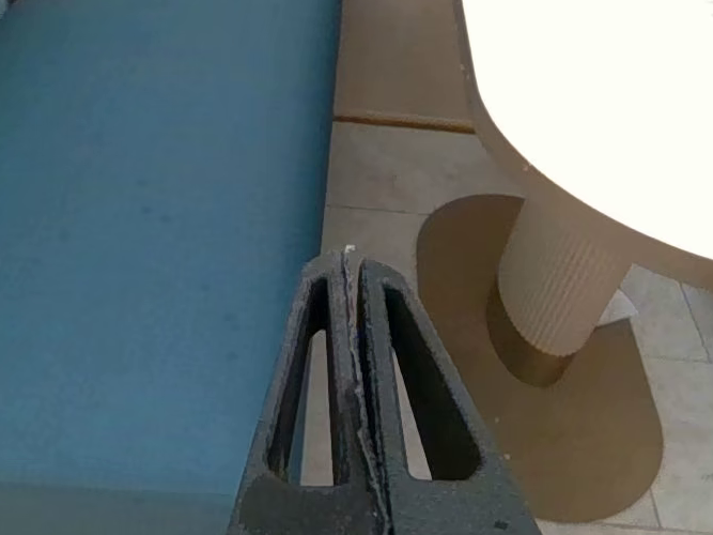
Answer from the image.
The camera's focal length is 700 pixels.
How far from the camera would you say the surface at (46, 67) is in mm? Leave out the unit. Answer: 924
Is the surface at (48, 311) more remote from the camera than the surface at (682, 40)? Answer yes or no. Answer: Yes.
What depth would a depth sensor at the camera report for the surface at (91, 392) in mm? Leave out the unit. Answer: 577
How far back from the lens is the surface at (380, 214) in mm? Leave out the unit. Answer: 1520
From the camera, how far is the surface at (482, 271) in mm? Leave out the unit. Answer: 1415
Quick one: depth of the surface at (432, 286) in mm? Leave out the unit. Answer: 1372
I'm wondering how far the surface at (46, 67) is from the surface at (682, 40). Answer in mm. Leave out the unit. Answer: 769
